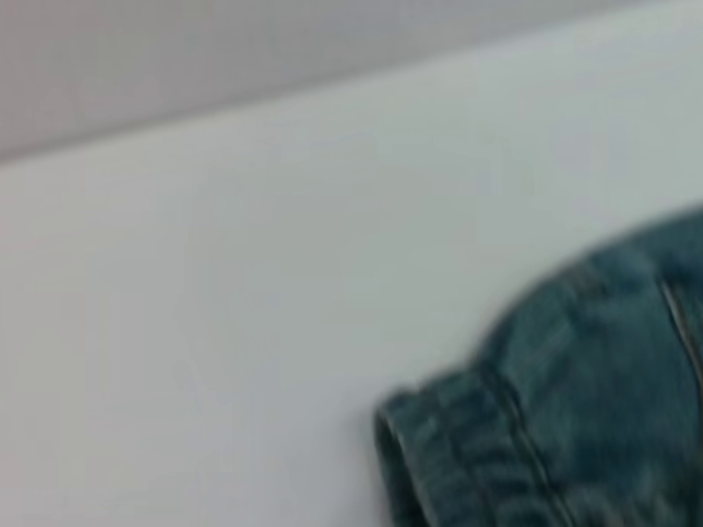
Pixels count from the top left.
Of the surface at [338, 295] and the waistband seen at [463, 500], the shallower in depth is the waistband seen at [463, 500].
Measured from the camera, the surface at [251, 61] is sixteen inches away.
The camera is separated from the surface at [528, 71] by sixteen inches.
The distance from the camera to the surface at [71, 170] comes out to sixteen inches.
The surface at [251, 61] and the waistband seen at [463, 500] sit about nine inches from each other.
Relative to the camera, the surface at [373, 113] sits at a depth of sixteen inches.
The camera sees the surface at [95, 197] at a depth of fifteen inches.
